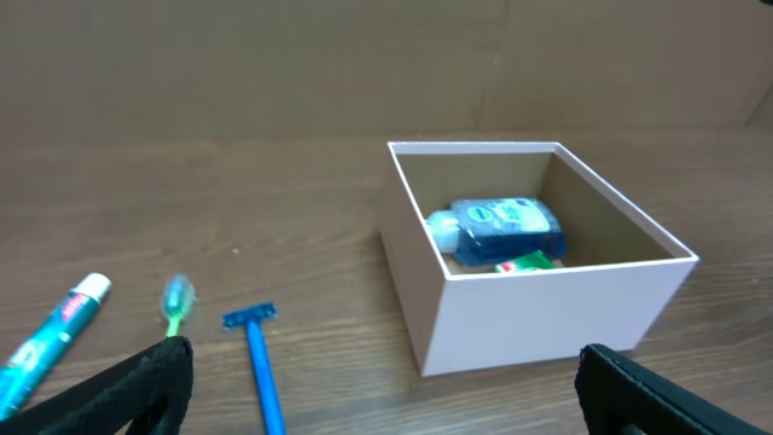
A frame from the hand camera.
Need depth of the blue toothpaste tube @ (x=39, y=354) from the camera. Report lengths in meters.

Its depth is about 0.262 m.

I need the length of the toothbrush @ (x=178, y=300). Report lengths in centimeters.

I'd put the toothbrush @ (x=178, y=300) at 4.0 cm.

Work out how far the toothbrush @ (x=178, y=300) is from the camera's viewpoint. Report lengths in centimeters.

Close to 30.6 cm.

